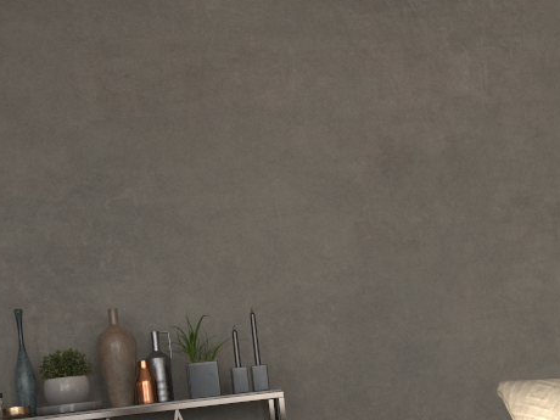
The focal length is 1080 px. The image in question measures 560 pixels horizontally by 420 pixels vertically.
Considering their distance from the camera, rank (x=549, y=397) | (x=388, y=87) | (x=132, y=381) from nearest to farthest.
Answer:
(x=549, y=397)
(x=132, y=381)
(x=388, y=87)

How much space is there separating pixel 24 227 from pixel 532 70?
6.94 feet

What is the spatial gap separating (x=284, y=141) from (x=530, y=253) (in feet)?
3.55

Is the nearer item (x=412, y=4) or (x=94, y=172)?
(x=94, y=172)

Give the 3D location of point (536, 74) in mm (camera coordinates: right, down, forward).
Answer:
(1051, -550, 4454)

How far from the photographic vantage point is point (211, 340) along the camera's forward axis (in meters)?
4.06

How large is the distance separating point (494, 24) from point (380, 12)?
1.57 ft

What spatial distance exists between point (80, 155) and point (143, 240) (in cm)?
39

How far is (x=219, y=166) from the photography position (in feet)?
13.7

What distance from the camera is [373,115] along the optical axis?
170 inches

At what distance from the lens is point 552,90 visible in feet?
14.6

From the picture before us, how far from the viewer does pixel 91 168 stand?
4122mm

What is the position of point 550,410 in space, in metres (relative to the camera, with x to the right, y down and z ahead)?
(0.41, 0.30, 1.58)

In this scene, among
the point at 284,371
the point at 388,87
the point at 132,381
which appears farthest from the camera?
the point at 388,87

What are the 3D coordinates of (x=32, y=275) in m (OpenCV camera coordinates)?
(-0.91, 0.25, 4.01)

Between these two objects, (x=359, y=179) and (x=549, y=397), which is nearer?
(x=549, y=397)

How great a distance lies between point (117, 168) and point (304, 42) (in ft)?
2.93

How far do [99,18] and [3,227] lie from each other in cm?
87

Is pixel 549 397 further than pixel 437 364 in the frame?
No

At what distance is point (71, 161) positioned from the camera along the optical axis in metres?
4.11

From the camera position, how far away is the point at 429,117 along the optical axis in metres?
4.35

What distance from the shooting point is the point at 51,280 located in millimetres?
4018

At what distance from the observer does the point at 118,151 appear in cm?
415
